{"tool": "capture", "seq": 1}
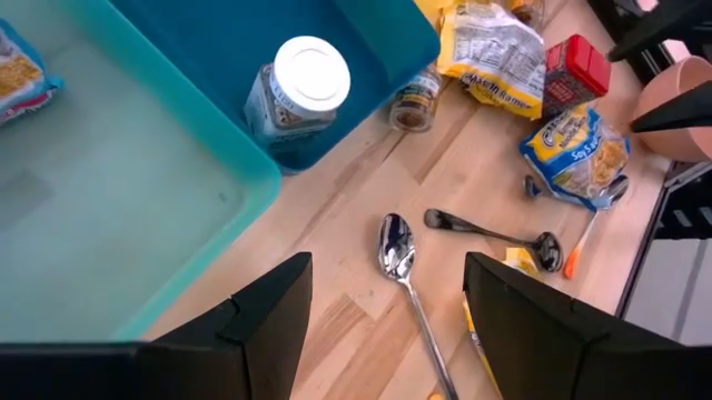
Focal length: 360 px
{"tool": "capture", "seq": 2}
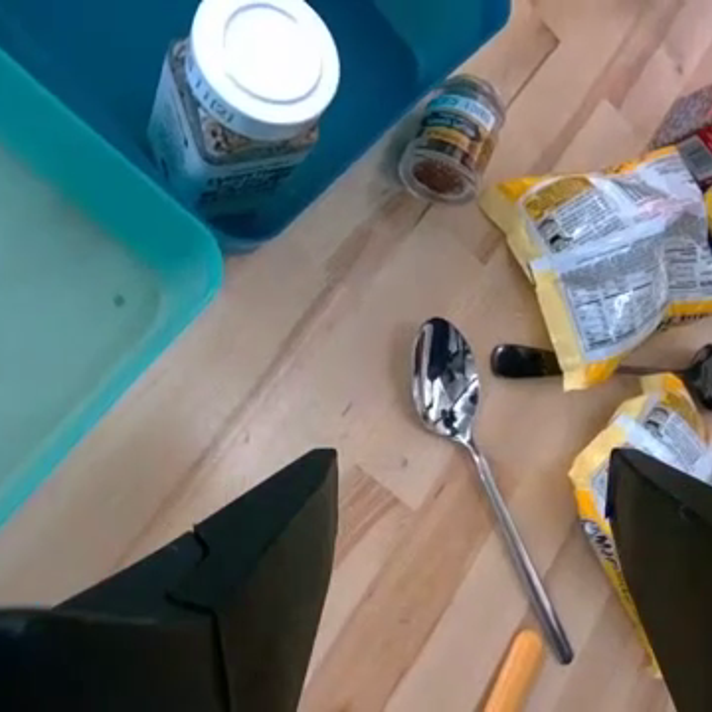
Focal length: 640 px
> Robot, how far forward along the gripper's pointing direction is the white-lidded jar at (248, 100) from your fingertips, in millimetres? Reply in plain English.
About 104mm along the axis.
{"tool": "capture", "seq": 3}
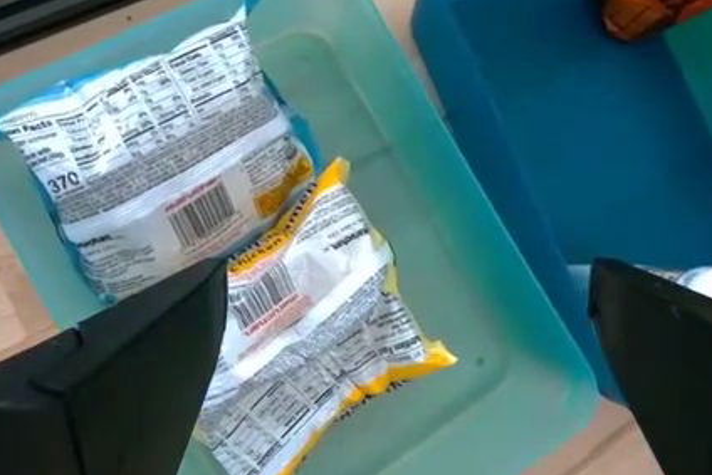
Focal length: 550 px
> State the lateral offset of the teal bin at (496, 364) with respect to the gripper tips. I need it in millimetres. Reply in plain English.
Looks like 65mm to the right.
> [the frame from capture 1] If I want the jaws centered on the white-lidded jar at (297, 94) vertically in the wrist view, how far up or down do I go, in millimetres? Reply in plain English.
44mm up in the wrist view.
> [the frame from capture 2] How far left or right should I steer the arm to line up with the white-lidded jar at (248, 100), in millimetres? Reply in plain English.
For the white-lidded jar at (248, 100): 61mm to the left.
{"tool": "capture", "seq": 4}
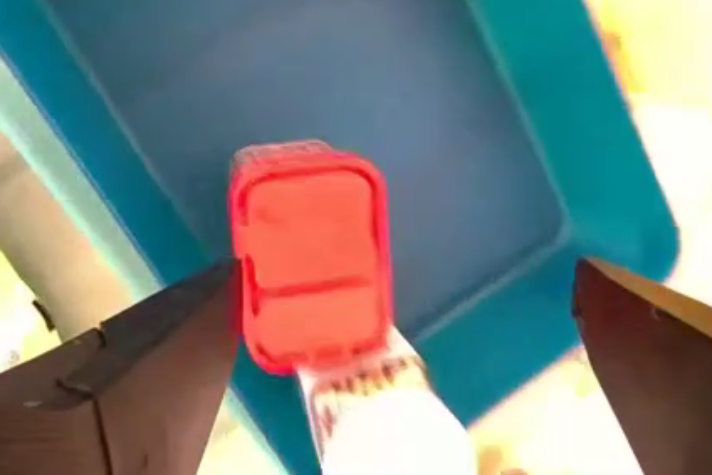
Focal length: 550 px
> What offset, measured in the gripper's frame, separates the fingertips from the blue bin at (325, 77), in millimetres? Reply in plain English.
About 28mm to the left, 16mm up and 153mm forward.
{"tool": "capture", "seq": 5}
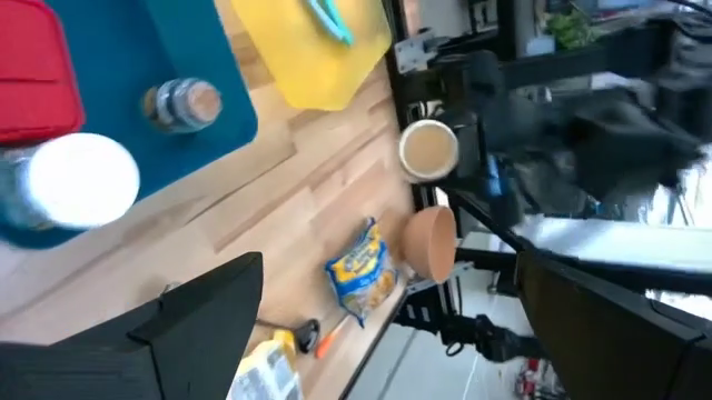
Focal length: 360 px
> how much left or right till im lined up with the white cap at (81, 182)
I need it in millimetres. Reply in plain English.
Maybe 140mm to the left.
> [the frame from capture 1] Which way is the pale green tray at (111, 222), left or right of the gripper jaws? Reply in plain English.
Confirmed: left.
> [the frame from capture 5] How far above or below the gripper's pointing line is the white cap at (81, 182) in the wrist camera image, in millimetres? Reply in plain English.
Offset is 8mm up.
